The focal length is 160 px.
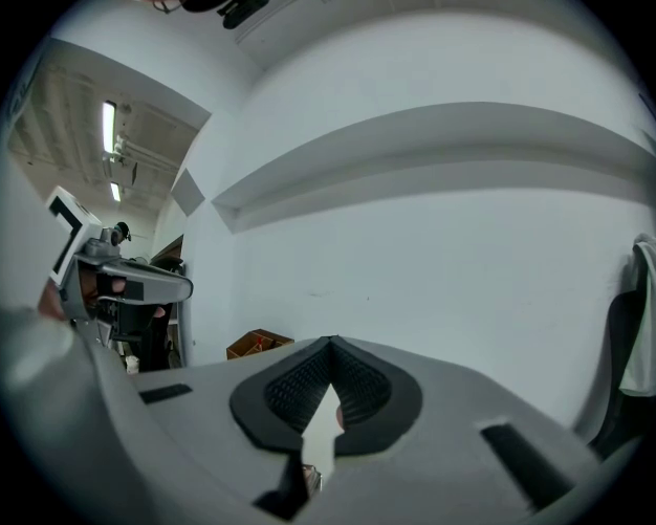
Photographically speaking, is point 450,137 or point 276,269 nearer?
point 450,137

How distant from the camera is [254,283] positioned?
678 mm

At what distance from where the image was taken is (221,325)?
2.394 feet

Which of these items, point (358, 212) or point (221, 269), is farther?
point (221, 269)

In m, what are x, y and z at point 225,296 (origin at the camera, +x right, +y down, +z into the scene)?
(-0.557, 0.184, 0.769)

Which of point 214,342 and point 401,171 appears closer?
point 401,171

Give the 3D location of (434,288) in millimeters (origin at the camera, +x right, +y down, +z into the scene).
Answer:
(266, 66, 350)

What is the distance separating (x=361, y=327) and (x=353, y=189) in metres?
0.43

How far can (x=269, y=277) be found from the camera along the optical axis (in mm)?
630

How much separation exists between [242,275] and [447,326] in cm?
83.6

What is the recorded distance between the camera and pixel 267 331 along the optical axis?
600 millimetres

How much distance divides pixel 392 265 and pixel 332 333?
0.27m

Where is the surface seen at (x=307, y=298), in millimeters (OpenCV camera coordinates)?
(-70, 122, 529)

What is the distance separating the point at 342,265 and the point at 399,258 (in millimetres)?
170

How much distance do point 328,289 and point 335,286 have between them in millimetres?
28

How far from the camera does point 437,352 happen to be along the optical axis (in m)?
0.32

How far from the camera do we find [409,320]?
1.214 ft

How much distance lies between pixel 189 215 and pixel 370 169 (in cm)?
112.1

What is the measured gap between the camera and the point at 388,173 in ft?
1.44

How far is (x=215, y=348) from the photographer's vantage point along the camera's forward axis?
0.68m

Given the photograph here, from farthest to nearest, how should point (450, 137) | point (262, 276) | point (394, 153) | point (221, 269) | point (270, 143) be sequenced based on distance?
1. point (221, 269)
2. point (262, 276)
3. point (270, 143)
4. point (394, 153)
5. point (450, 137)

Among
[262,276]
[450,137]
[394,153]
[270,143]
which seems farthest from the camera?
[262,276]

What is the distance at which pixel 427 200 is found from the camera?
0.38 m
